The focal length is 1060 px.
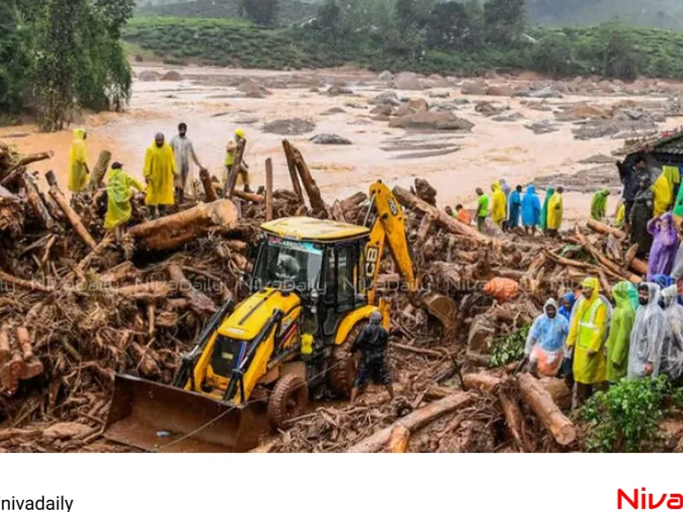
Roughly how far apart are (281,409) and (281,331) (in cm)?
86

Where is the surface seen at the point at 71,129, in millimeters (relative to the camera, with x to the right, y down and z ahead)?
(-11118, -5223, 43617)

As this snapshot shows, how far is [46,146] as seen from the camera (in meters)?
39.5

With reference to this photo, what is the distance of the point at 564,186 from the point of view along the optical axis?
35111 mm

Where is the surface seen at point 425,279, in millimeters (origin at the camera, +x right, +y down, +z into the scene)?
(1229, 345, 15547)

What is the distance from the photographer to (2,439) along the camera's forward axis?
11328 mm

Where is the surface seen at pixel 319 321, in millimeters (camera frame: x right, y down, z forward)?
(-243, 741, 11897)

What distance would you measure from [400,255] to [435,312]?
132cm

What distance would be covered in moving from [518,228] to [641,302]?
11.9 meters

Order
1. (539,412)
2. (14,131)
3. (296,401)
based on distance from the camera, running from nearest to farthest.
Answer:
(539,412), (296,401), (14,131)

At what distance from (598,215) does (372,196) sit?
870 centimetres

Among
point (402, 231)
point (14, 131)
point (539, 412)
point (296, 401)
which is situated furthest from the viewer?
point (14, 131)

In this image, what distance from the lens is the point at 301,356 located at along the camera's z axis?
11911mm

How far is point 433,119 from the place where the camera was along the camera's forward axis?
52.2 meters

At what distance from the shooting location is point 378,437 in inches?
391

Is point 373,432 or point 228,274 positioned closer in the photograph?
point 373,432

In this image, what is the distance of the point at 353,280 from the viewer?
40.3 ft

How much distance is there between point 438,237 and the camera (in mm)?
17417

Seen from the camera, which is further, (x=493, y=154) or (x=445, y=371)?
(x=493, y=154)

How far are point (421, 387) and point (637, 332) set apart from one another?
3.34m

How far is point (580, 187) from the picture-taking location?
34.9 metres

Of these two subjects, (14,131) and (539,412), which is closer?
(539,412)

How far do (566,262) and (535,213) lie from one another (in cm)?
558
